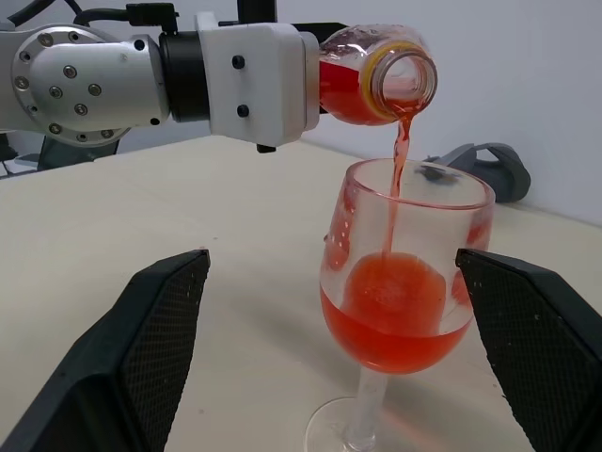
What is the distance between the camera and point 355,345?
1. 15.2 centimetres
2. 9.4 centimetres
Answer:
1
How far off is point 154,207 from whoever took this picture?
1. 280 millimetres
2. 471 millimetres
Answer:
2
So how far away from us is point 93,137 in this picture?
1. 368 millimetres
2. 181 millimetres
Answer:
2
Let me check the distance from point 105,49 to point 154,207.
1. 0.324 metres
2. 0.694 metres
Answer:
1
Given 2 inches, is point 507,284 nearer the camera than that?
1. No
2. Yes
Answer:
1
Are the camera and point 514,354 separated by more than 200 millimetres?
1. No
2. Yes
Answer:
1
